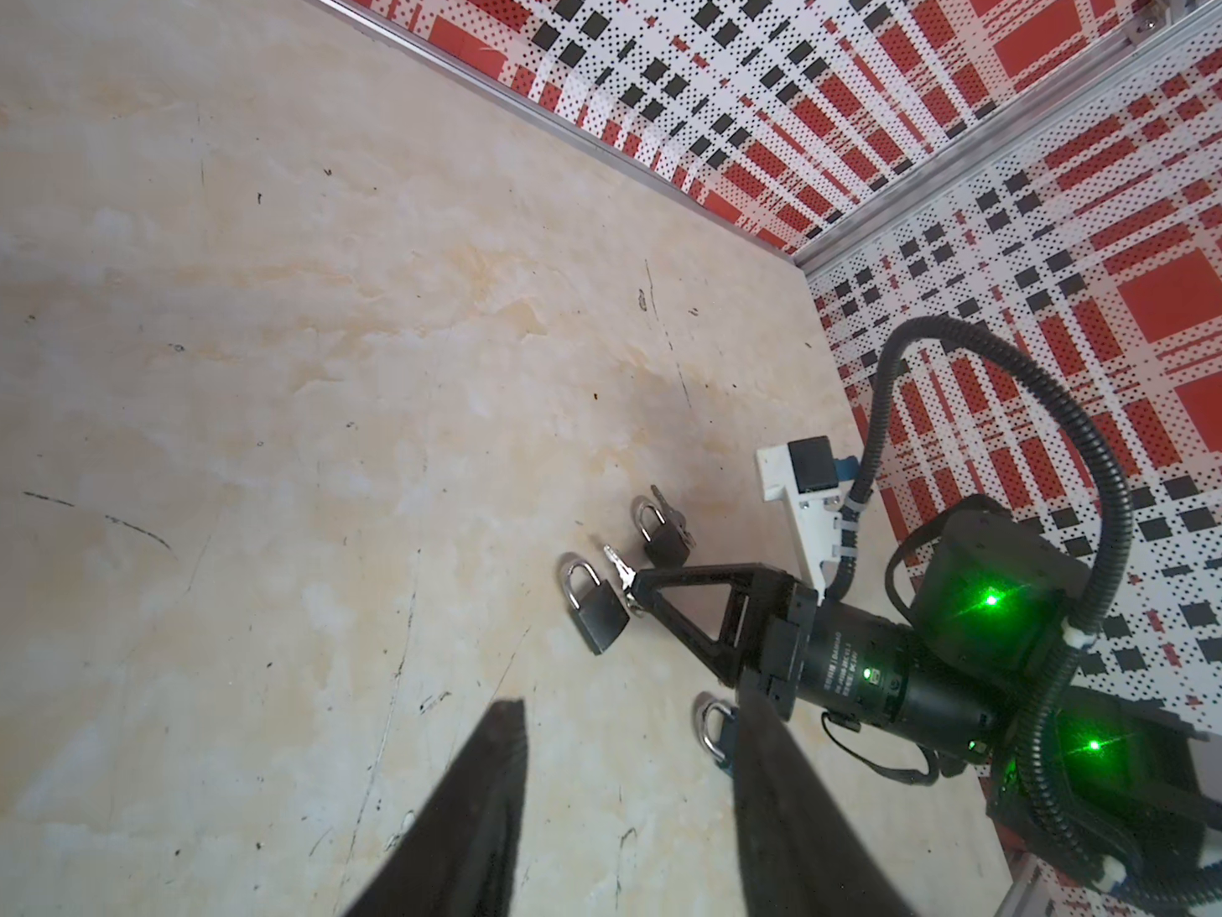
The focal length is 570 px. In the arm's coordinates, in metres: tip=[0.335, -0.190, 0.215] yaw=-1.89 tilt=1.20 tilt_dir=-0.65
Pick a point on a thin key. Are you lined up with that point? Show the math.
Thin key: at (619, 565)
Where the gripper would land if it went straight down: (287, 801)
Error right in the picture: about 0.164 m
Error up in the picture: about 0.127 m
Picture right, in the arm's axes = (cos(yaw), sin(yaw)) = (cos(-1.89), sin(-1.89)) = (-0.314, -0.949)
Picture up, in the arm's axes = (-sin(yaw), cos(yaw)) = (0.949, -0.314)
Move = error right * picture right + error up * picture up = 0.164 * (-0.314, -0.949) + 0.127 * (0.949, -0.314) = (0.069, -0.196) m
Target = tip + move = (0.335, -0.190) + (0.069, -0.196) = (0.404, -0.386) m
Distance to move = sqrt(0.069^2 + (-0.196)^2) = 0.208 m
Lined up (within 0.02 m)? 0.208 >= 0.02, so no
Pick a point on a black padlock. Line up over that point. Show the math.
Black padlock: at (600, 617)
Where the gripper would land if it went straight down: (287, 801)
Error right in the picture: about 0.143 m
Error up in the picture: about 0.089 m
Picture right, in the arm's axes = (cos(yaw), sin(yaw)) = (cos(-1.89), sin(-1.89)) = (-0.314, -0.949)
Picture up, in the arm's axes = (-sin(yaw), cos(yaw)) = (0.949, -0.314)
Move = error right * picture right + error up * picture up = 0.143 * (-0.314, -0.949) + 0.089 * (0.949, -0.314) = (0.040, -0.164) m
Target = tip + move = (0.335, -0.190) + (0.040, -0.164) = (0.375, -0.354) m
Distance to move = sqrt(0.040^2 + (-0.164)^2) = 0.169 m
Lined up before moving (within 0.02 m)? 0.169 >= 0.02, so no
